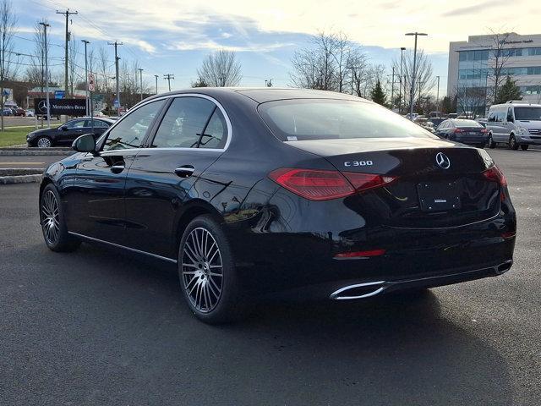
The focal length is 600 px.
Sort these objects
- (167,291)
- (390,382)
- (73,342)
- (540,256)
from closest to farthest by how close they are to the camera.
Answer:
1. (390,382)
2. (73,342)
3. (167,291)
4. (540,256)

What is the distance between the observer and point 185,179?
4.30 meters

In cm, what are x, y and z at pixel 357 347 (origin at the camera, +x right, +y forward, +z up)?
(55, 378, -91)

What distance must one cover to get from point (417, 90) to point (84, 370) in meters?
60.2

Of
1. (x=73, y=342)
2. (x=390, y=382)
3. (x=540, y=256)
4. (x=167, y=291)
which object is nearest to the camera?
(x=390, y=382)

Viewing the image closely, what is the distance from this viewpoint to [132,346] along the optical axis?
149 inches

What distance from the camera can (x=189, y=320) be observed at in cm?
427

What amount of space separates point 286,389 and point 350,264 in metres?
0.77

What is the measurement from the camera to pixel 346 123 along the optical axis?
14.2 ft

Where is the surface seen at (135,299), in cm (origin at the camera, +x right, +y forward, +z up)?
(-107, 477, -76)

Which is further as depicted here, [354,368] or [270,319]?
[270,319]

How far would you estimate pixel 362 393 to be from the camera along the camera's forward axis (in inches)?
123

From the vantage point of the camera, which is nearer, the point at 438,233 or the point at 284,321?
the point at 438,233

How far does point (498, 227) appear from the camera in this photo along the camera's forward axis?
153 inches

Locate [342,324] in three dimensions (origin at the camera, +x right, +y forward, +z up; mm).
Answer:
(504, 4188, -846)

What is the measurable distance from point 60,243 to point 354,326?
3.45 meters

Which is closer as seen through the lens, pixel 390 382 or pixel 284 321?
pixel 390 382

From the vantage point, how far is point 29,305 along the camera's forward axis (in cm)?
458

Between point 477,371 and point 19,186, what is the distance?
35.0 feet

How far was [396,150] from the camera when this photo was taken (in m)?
3.63

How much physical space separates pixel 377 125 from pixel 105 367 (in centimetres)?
251

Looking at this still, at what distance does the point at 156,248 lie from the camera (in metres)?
4.67

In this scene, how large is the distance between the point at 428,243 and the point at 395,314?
101 cm
